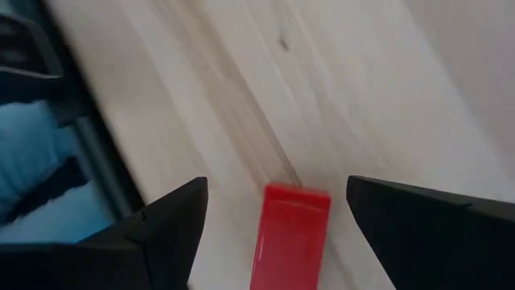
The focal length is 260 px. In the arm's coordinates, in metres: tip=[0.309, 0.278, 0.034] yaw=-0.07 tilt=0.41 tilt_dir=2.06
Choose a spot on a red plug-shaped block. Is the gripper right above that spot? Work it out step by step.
Red plug-shaped block: at (295, 205)
Spot straight below the gripper: (292, 175)
Offset right in the image ≈ 0.004 m
Offset up in the image ≈ -0.014 m
Image right, in the arm's axes = (cos(yaw), sin(yaw)) = (cos(-0.07), sin(-0.07)) = (0.998, -0.070)
Image up, in the arm's axes = (-sin(yaw), cos(yaw)) = (0.070, 0.998)
Move = offset right × image right + offset up × image up = 0.004 × (0.998, -0.070) + (-0.014) × (0.070, 0.998) = (0.003, -0.014) m
Goal = tip + move = (0.309, 0.278) + (0.003, -0.014) = (0.312, 0.264) m
Distance to move = √(0.003² + (-0.014)²) = 0.014 m
Lined up (within 0.02 m)? 0.014 < 0.02, so yes
